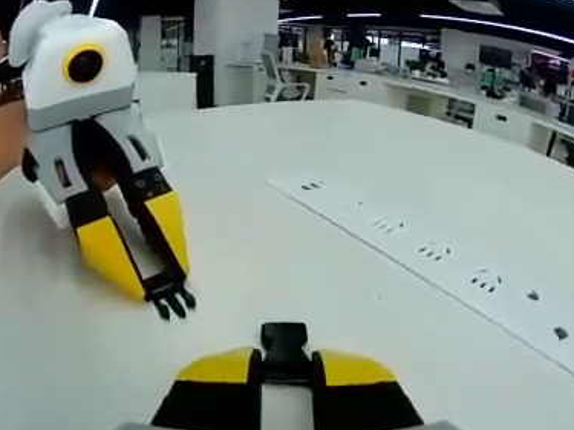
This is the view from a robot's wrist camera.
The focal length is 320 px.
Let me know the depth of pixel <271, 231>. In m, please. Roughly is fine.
0.22m, roughly.
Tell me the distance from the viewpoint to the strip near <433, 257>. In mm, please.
Around 195mm.
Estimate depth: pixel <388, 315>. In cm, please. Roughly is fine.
15cm.
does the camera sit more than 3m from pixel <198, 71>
yep
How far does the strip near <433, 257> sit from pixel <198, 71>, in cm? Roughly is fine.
roughly 469cm
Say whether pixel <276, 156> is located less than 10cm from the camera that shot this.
nope
